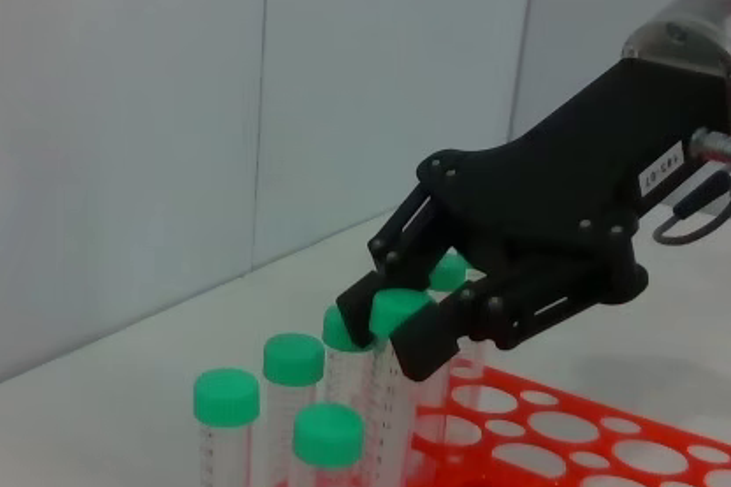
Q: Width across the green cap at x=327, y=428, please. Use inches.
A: Somewhere near 0.8 in.
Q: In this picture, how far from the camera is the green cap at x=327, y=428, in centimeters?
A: Maybe 31.9 cm.
